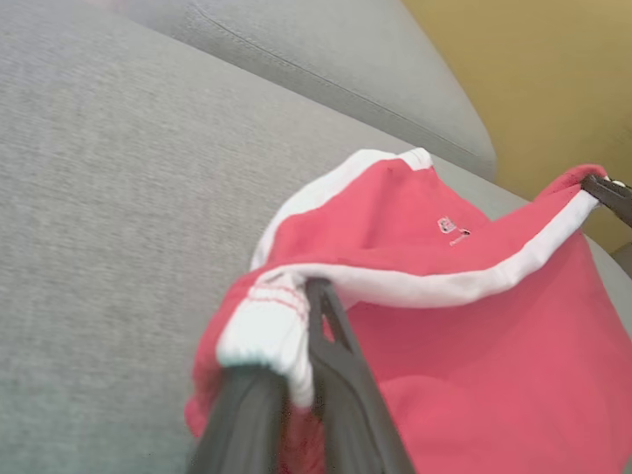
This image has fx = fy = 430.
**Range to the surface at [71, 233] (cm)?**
Roughly 14 cm.

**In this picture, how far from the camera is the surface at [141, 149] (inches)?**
The surface at [141, 149] sits about 7 in away.

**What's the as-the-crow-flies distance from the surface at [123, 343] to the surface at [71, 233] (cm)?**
My estimate is 4 cm.

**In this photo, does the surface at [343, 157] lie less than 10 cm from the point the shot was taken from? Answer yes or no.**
No.

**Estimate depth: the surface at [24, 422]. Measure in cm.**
Somewhere near 10 cm.

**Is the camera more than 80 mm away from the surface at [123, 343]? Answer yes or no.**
Yes.

